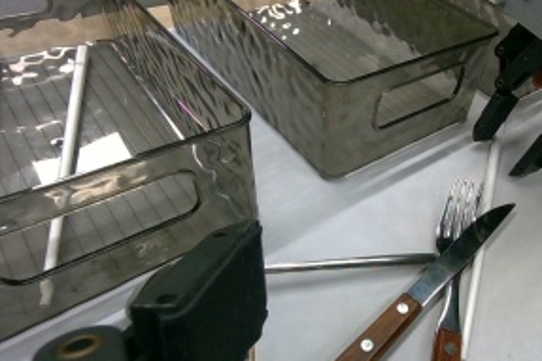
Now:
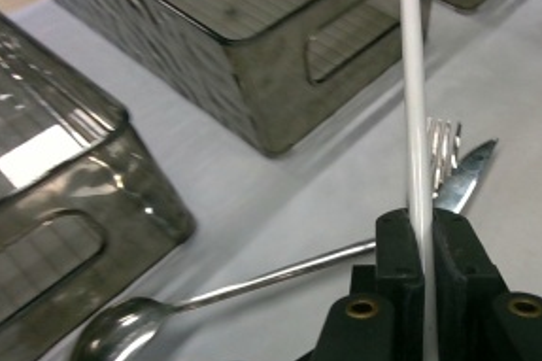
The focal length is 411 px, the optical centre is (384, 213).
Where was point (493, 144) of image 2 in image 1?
[511, 207]
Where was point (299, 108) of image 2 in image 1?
[359, 145]
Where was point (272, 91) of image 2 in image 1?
[346, 125]
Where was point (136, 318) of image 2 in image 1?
hidden
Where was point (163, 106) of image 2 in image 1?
hidden
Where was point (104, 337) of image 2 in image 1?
hidden
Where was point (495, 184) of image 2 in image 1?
[505, 237]
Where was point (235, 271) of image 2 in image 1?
[282, 257]
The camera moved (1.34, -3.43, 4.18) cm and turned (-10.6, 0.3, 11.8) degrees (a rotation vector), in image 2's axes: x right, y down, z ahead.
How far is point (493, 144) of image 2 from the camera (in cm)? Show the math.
Match in image 1: (511, 207)
Lens distortion: small
With the camera's turn undone = (511, 207) rotated by (10.6, -0.3, -11.8) degrees = (500, 104)
Parallax in y = 104 - 144 = -40 px
Pixels from centre = 104 - 213 = -109 px
Depth = (focal length × move down - pixels from centre × move ahead) / parallax = (411 × (-3.43) - (-109) × 4.18) / (-40) = (-1409.73 - (-455.62)) / (-40) = -954.11 / (-40) = 23.9 cm
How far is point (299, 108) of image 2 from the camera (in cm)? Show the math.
Match in image 1: (359, 145)
Lens distortion: small
With the camera's turn undone = (359, 145) rotated by (10.6, -0.3, -11.8) degrees = (333, 71)
Parallax in y = 71 - 108 = -37 px
Pixels from centre = 71 - 213 = -142 px
Depth = (focal length × move down - pixels from centre × move ahead) / parallax = (411 × (-3.43) - (-142) × 4.18) / (-37) = (-1409.73 - (-593.56)) / (-37) = -816.17 / (-37) = 22.1 cm
